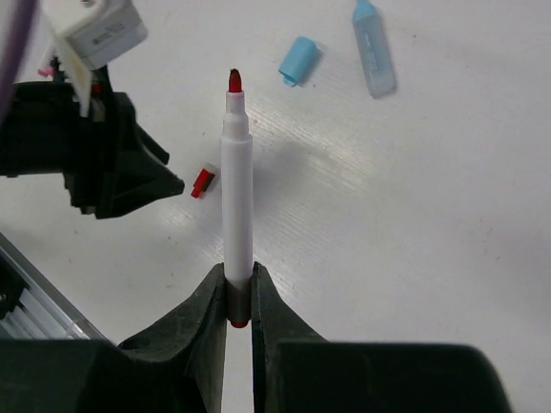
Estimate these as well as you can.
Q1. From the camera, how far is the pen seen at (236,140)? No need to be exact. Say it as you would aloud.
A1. ten centimetres

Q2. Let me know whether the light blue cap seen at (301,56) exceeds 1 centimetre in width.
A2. yes

